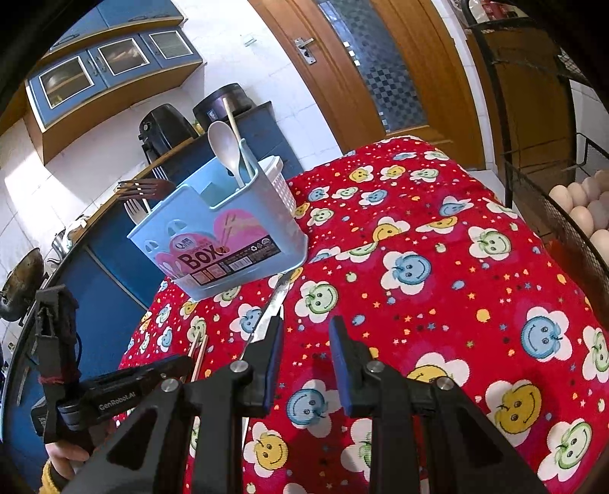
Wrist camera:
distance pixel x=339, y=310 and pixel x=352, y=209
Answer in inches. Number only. 6.1
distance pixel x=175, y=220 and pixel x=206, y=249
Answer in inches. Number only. 1.9
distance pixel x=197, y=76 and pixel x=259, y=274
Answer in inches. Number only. 65.9
